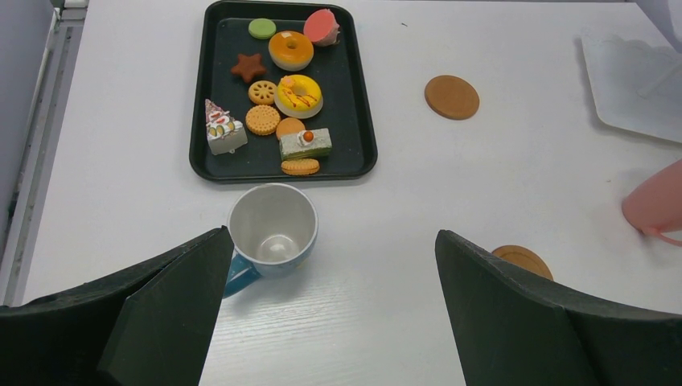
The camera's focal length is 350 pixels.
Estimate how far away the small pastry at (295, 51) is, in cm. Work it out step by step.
Actual size ≈ 6.7 cm
Edges: (269, 51), (313, 51)
Apparent size = 313 - 269 = 44 px
Distance = focal length × actual size / apparent size = 350 × 6.7 / 44 = 53.3 cm
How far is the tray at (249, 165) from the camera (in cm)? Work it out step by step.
Actual size ≈ 24.0 cm
Edges: (196, 92), (365, 92)
Apparent size = 365 - 196 = 169 px
Distance = focal length × actual size / apparent size = 350 × 24.0 / 169 = 49.7 cm
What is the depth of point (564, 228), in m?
0.478
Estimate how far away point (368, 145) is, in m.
0.481
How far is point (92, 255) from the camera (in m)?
0.383
